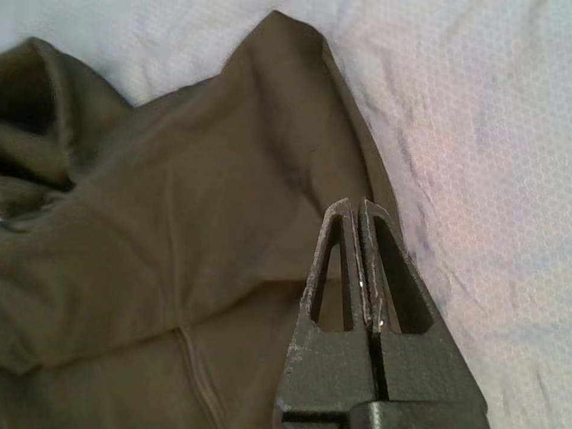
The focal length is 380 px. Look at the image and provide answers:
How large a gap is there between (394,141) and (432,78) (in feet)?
0.20

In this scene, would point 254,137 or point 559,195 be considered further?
point 254,137

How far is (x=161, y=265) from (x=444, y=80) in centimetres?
31.4

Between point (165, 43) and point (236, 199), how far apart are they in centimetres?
21.1

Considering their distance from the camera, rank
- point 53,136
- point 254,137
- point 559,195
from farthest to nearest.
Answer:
1. point 53,136
2. point 254,137
3. point 559,195

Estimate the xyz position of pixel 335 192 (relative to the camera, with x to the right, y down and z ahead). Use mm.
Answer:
(40, -18, 303)

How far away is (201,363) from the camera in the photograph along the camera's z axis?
396mm

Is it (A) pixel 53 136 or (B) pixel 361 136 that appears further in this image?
(A) pixel 53 136

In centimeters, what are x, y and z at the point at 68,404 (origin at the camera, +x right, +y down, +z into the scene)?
(-23.6, 20.7, 43.5)

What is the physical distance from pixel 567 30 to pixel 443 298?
0.24 m

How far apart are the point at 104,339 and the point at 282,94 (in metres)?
0.31

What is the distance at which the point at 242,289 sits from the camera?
1.139 feet

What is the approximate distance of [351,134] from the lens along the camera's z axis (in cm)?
30.7

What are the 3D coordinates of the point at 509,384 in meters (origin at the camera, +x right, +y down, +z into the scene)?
(0.182, 0.139, 0.292)

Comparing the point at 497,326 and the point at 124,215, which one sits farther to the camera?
the point at 124,215

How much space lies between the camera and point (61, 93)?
0.42m

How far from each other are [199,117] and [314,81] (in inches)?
4.31

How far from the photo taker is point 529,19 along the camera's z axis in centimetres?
28.7

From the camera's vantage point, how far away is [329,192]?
30.5 centimetres

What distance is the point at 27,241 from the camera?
407mm

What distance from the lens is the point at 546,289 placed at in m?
0.28

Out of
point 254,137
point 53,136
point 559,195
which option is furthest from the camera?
point 53,136

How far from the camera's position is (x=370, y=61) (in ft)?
1.12
